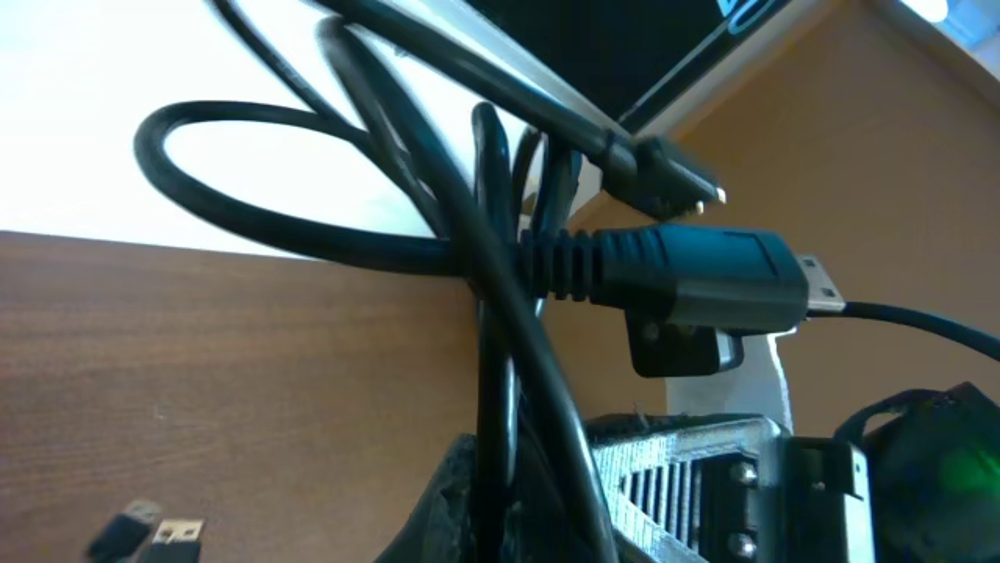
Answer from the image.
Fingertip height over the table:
16.6 inches
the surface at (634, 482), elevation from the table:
16.4 inches
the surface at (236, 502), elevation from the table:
0.0 inches
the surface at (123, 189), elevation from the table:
3.0 inches
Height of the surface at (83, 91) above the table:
6.9 inches
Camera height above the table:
19.1 inches
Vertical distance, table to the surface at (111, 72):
7.9 inches
